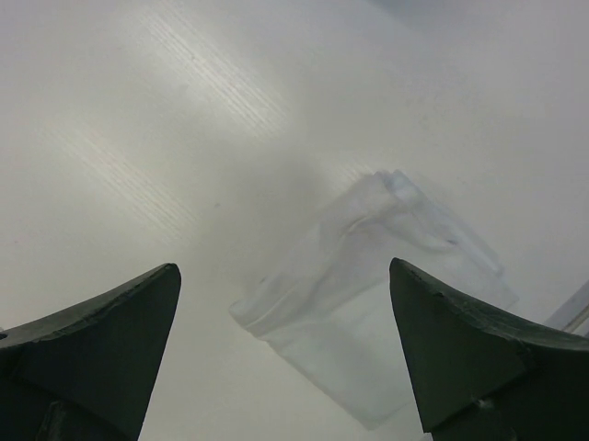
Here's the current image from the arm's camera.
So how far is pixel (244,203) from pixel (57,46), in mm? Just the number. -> 224
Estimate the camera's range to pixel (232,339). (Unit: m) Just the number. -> 0.337
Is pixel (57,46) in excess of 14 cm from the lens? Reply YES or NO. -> YES
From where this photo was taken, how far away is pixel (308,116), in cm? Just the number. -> 31.6
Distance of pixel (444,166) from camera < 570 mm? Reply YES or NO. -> YES
